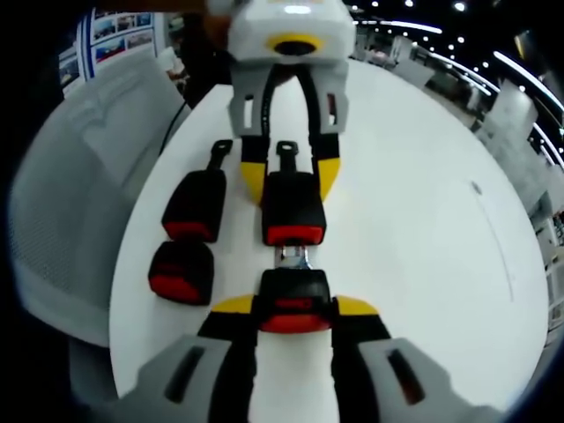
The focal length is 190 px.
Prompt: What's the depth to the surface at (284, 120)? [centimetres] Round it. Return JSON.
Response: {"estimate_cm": 29}

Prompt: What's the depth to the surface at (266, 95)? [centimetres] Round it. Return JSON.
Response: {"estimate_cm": 13}

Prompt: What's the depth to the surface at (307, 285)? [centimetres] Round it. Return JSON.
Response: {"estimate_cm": 12}

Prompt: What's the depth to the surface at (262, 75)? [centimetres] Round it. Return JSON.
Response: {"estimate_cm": 11}

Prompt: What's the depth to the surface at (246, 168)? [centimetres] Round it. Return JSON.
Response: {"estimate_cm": 15}

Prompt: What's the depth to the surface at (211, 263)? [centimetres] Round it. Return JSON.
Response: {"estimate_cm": 13}

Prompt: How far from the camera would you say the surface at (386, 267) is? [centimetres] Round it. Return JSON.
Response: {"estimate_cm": 15}

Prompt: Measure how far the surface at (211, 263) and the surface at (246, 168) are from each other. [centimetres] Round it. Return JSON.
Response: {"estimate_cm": 8}

